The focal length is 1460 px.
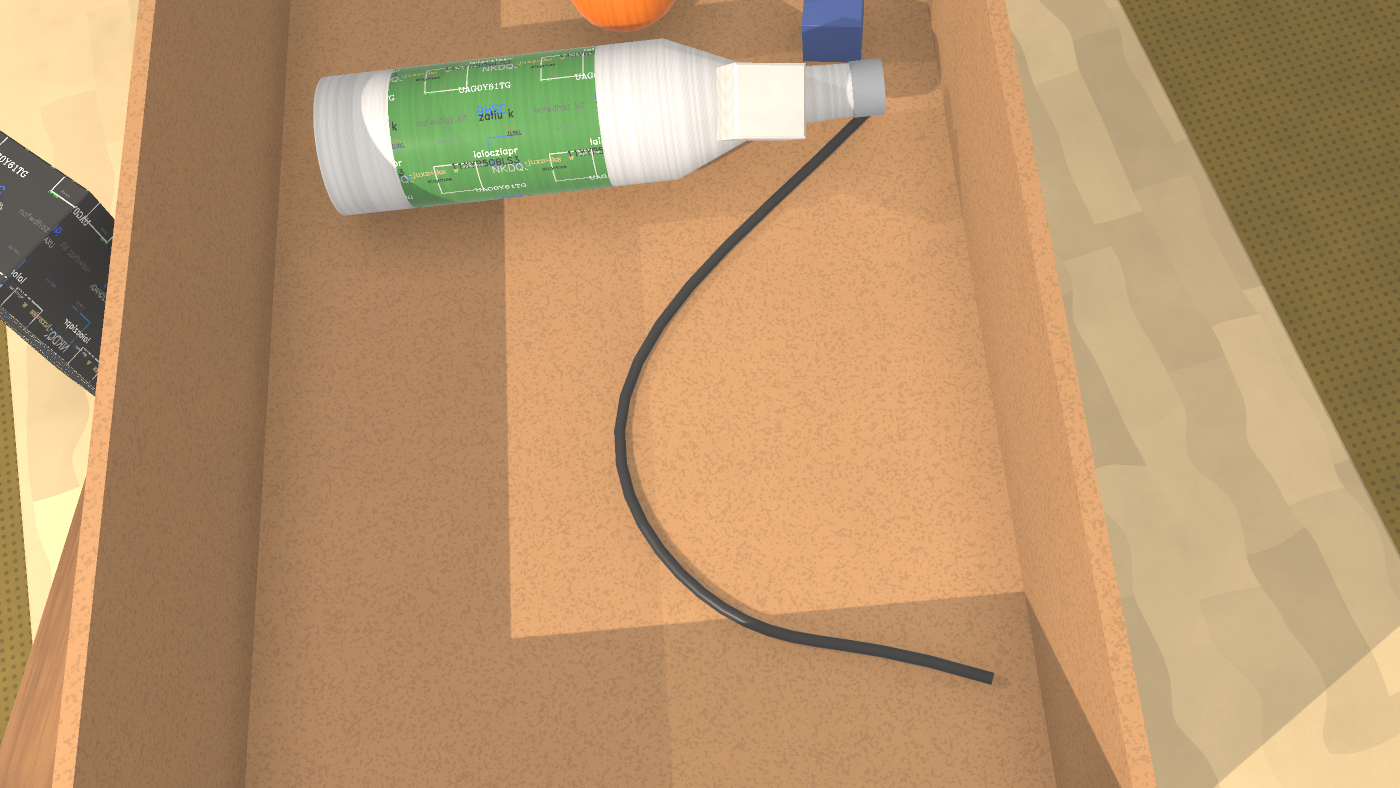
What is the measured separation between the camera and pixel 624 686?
2.325 ft

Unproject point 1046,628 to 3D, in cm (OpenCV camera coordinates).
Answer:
(15.5, 10.5, 65.6)

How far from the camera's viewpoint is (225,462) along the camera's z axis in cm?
72.2

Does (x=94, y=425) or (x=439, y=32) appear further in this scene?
(x=439, y=32)

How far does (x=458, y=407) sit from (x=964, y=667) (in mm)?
294

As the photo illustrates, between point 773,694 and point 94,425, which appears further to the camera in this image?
point 773,694

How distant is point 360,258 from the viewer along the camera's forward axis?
2.692 feet

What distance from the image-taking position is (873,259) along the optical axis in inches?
31.14

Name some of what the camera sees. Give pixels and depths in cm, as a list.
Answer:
- bottle (541, 123): 76.3 cm

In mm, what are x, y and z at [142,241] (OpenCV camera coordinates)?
(-248, -68, 651)

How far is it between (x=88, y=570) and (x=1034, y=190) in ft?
1.352

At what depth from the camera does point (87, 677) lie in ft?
1.844

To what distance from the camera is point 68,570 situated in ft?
2.503

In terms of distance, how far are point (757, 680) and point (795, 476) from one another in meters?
0.106

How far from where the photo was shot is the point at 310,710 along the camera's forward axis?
28.26 inches

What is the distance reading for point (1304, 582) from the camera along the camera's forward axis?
70.4 centimetres

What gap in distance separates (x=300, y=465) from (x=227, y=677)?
0.405 ft

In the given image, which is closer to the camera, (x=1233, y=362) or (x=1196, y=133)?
(x=1233, y=362)
